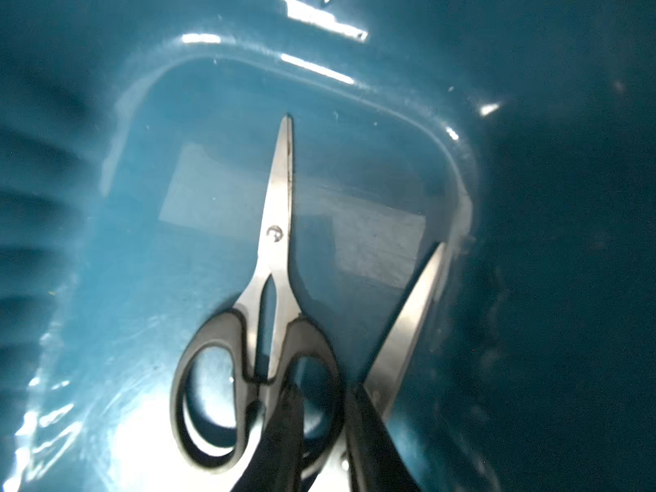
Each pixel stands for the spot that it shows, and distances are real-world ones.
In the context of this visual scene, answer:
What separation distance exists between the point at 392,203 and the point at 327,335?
0.049 metres

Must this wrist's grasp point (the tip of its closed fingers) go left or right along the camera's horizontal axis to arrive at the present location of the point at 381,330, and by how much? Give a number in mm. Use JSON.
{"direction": "right", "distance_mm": 18}

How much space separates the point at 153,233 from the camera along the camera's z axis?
0.094m

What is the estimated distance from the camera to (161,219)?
9.4cm

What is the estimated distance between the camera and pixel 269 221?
9.6cm

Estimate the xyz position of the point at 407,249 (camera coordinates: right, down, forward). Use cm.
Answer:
(2.9, 0.1, 10.1)

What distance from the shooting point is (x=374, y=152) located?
98mm

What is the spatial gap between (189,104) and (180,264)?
0.051m

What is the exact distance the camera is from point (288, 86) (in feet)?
0.314

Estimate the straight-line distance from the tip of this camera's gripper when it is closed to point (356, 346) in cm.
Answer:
1.9

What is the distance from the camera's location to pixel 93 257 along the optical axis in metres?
0.094

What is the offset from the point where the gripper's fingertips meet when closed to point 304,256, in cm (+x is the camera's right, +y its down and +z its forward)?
(-0.9, -4.6, 0.1)

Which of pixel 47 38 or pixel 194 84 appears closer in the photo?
pixel 47 38

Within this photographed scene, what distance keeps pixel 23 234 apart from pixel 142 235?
2.8cm

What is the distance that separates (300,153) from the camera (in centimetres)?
9.7

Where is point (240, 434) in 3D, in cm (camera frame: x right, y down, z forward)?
(-2.8, 5.7, 9.0)

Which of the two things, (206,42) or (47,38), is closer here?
(47,38)

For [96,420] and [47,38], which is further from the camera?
[96,420]

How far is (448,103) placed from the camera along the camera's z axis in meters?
0.095

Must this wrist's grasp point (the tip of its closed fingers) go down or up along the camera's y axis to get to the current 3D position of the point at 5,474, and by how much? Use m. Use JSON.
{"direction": "down", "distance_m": 0.022}

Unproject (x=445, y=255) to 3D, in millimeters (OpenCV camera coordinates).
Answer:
(44, 3, 102)

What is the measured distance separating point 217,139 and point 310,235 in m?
0.044

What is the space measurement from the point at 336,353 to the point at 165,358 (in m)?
0.058

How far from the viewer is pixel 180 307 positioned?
0.093m

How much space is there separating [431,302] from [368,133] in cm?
6.2
